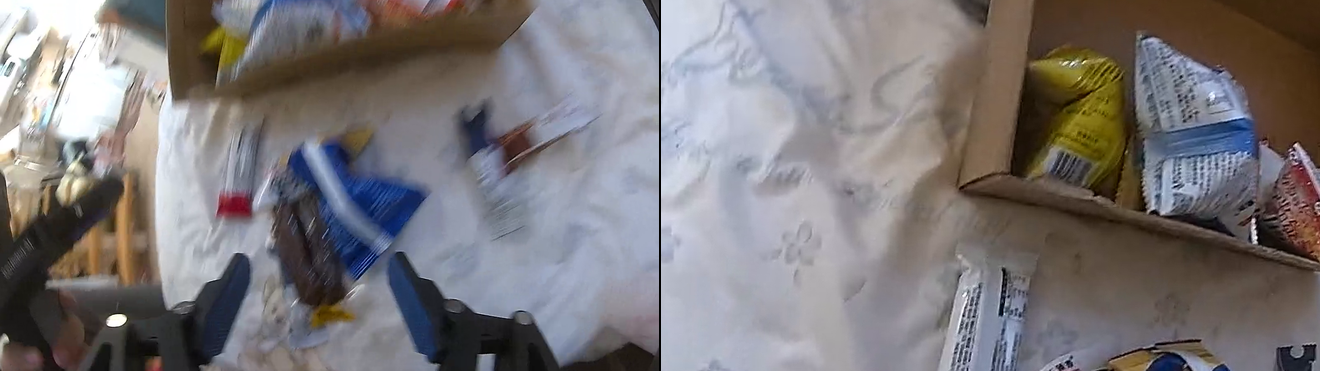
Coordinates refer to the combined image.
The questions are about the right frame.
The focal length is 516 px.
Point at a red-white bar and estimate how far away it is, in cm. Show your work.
Location: (979, 349)
Endpoints: (945, 345), (1017, 357)
Apparent size = √((1017 − 945)² + (357 − 345)²) = 73 px
Real size ≈ 3.4 cm
Distance = focal length × real size ÷ apparent size = 516 × 3.4 ÷ 73 = 24.0 cm
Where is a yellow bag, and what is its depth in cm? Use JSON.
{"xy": [1078, 115], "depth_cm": 22.0}
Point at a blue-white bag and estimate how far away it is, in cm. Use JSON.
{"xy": [1198, 131], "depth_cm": 21.0}
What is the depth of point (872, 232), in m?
0.247
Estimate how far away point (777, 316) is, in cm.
23.1
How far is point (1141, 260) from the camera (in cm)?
27.6
